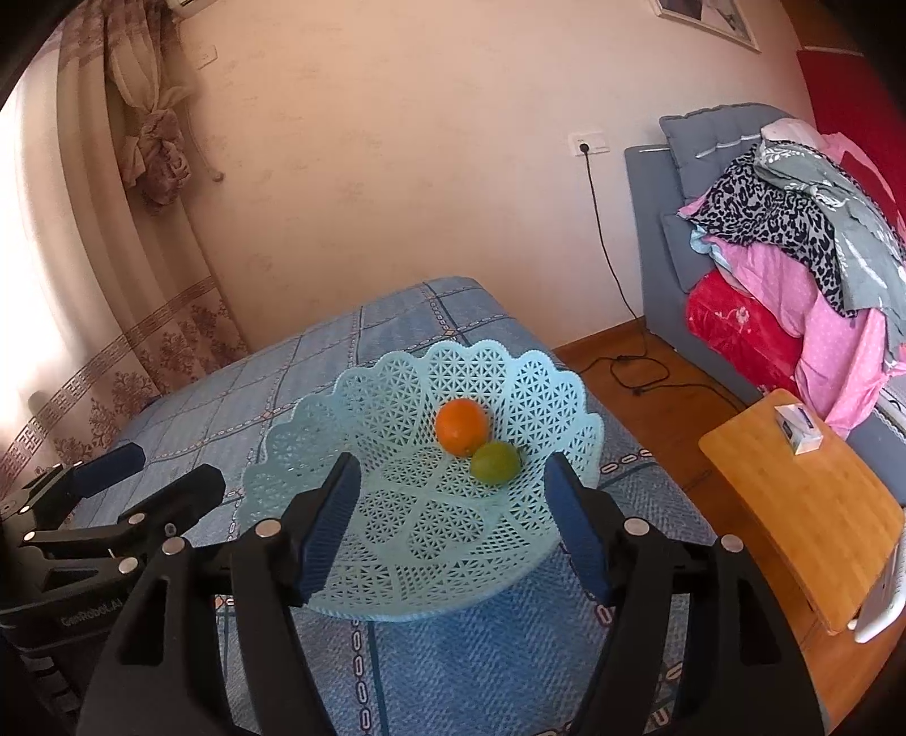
How wide is the green fruit where the fingers would close on it?
a) 31 mm
b) 46 mm
a

What's the distance to the green fruit from the camera position?
a) 409 mm
b) 97 mm
c) 47 mm
d) 199 mm
d

Depth of the light blue lattice basket from the viewer?
a) 460 mm
b) 199 mm
c) 302 mm
d) 130 mm
b

How distant is the light blue lattice basket seen at (x=396, y=533) from the green fruit seen at (x=495, y=462)?
a) 76 mm
b) 39 mm
a

